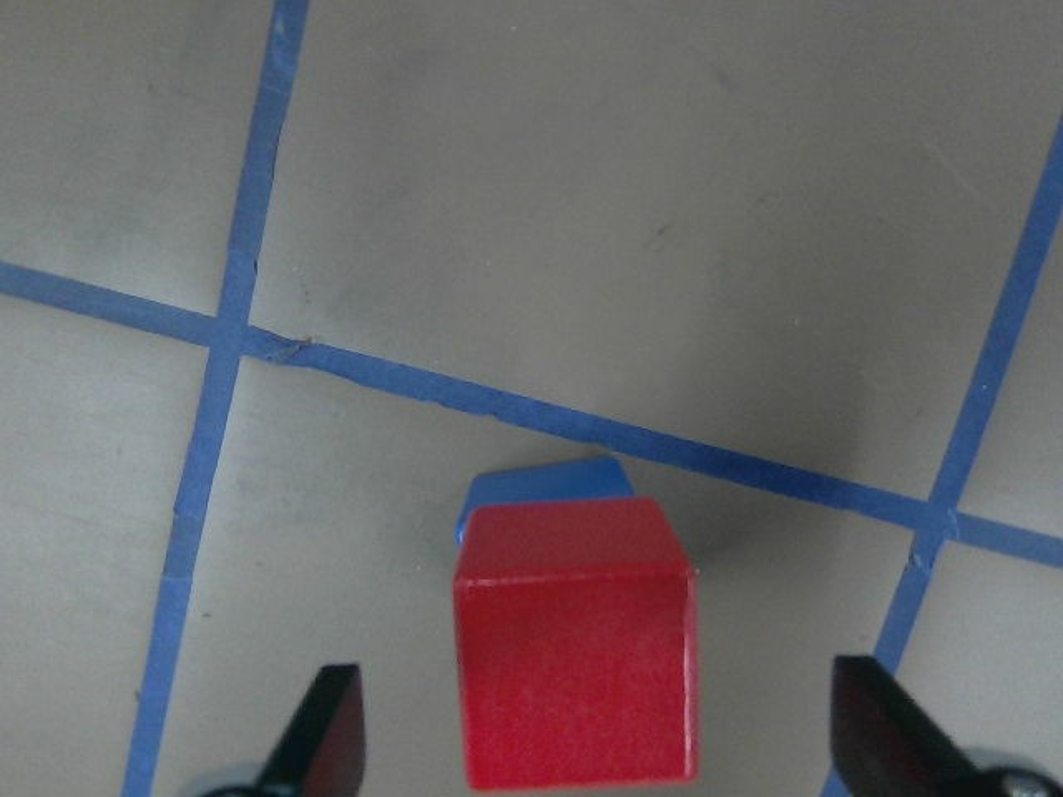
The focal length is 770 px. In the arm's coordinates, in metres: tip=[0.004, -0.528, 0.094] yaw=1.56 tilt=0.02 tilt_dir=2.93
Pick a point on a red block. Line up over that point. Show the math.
Red block: at (573, 590)
Going straight down, the gripper lands at: (591, 676)
Error right in the picture ~ -0.003 m
Error up in the picture ~ 0.020 m
Picture right, in the arm's axes = (cos(yaw), sin(yaw)) = (cos(1.56), sin(1.56)) = (0.011, 1.000)
Picture up, in the arm's axes = (-sin(yaw), cos(yaw)) = (-1.000, 0.011)
Move = error right * picture right + error up * picture up = -0.003 * (0.011, 1.000) + 0.020 * (-1.000, 0.011) = (-0.020, -0.003) m
Target = tip + move = (0.004, -0.528) + (-0.020, -0.003) = (-0.016, -0.531) m
Length of the move = sqrt((-0.020)**2 + (-0.003)**2) = 0.02022 m
Lined up before the move (within 0.02 m)? 0.02022 >= 0.02, so no
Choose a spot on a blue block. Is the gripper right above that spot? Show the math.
Blue block: at (582, 480)
Going straight down, the gripper lands at: (591, 676)
Error right in the picture ~ 0.003 m
Error up in the picture ~ 0.027 m
Picture right, in the arm's axes = (cos(yaw), sin(yaw)) = (cos(1.56), sin(1.56)) = (0.011, 1.000)
Picture up, in the arm's axes = (-sin(yaw), cos(yaw)) = (-1.000, 0.011)
Move = error right * picture right + error up * picture up = 0.003 * (0.011, 1.000) + 0.027 * (-1.000, 0.011) = (-0.027, 0.003) m
Target = tip + move = (0.004, -0.528) + (-0.027, 0.003) = (-0.023, -0.525) m
Length of the move = sqrt((-0.027)**2 + 0.003**2) = 0.027 m
Lined up (within 0.02 m)? 0.027 >= 0.02, so no
